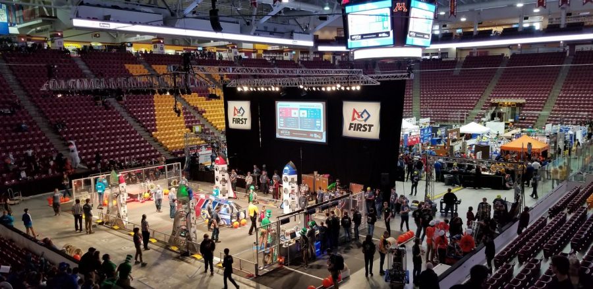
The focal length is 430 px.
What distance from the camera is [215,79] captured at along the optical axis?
35.5 meters

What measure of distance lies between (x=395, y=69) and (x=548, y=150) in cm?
2533

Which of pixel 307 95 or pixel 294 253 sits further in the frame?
pixel 307 95

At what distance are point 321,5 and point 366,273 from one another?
97.7ft

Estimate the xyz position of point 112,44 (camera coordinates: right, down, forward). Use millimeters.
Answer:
(-16327, -8850, 38469)

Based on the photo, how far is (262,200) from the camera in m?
18.8

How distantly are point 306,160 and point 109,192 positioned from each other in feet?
26.7

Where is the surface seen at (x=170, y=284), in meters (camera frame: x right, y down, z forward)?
(-3.12, 3.48, 10.79)

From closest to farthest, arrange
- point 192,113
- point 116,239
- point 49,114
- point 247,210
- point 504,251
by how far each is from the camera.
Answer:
1. point 504,251
2. point 116,239
3. point 247,210
4. point 49,114
5. point 192,113

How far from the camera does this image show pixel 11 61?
83.5ft

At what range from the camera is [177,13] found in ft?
89.9

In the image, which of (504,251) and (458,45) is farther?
(458,45)

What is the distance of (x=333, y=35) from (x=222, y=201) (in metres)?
36.3

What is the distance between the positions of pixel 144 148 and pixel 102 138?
7.55ft

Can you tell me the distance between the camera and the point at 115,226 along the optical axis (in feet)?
50.8

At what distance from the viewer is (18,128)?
21656 millimetres

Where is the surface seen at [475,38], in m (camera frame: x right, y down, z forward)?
(15.24, -9.01, 36.97)

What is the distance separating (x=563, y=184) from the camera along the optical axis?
56.9 ft

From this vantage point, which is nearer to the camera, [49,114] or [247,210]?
[247,210]

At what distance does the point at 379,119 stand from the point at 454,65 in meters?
29.0

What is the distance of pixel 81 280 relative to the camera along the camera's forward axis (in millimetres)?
8844

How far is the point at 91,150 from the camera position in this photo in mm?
23234

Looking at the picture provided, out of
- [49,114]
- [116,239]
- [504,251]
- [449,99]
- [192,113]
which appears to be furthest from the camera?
[449,99]
